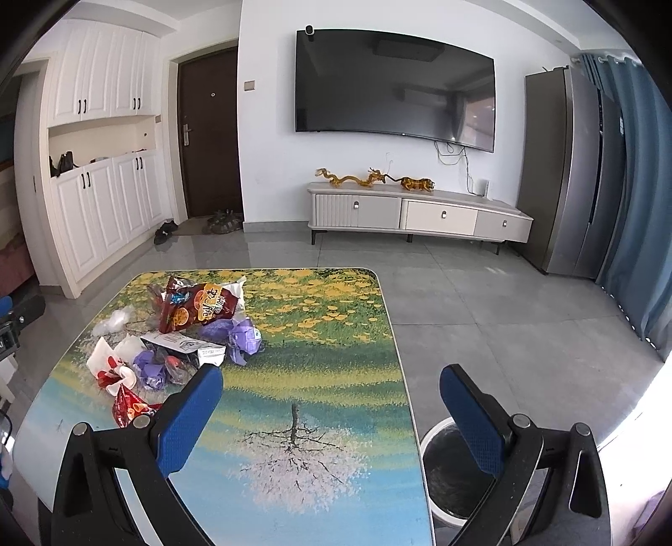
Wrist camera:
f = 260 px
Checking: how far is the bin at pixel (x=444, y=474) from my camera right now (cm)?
45.7 centimetres
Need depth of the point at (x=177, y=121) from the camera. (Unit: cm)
201.1 centimetres
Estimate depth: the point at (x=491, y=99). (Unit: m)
1.315 metres
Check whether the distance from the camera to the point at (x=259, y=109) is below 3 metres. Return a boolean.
true
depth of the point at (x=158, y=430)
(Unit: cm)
5.7 centimetres
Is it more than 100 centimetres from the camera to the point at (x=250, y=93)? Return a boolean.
true
